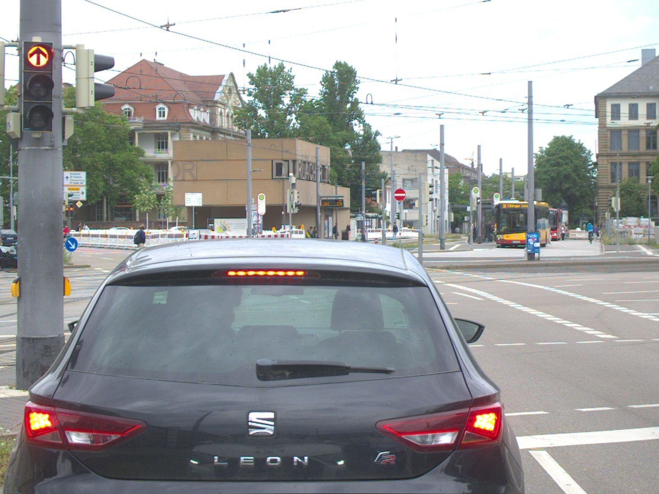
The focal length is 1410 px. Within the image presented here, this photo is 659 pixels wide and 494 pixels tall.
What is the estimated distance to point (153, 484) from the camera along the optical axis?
423 centimetres

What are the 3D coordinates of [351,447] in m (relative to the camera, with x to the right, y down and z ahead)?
(0.06, 0.58, 4.14)

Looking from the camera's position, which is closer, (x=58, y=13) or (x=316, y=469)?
(x=316, y=469)

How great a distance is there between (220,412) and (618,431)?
286 inches

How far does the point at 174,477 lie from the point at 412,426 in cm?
73

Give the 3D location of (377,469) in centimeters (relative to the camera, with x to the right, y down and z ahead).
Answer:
(15, 67, 426)

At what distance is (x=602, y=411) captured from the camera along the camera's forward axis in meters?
12.0

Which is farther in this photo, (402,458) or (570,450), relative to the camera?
(570,450)

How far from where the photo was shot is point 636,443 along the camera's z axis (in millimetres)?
10214

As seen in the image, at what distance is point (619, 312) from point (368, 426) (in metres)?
22.1

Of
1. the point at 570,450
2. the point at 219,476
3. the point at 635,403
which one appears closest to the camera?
the point at 219,476

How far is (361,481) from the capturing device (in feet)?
13.8

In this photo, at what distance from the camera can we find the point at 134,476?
4203mm

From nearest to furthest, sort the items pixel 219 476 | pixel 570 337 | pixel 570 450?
pixel 219 476, pixel 570 450, pixel 570 337

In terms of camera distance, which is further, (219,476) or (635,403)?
(635,403)

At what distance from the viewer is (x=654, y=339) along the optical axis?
2048 centimetres

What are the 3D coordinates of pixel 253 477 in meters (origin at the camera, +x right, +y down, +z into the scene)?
(-0.23, 0.68, 4.20)

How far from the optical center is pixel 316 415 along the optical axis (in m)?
4.23

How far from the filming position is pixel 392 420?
4268 mm

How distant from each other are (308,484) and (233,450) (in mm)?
242

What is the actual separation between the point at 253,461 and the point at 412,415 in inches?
20.0

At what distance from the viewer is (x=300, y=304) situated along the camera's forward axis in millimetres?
4556

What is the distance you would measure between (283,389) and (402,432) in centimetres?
38
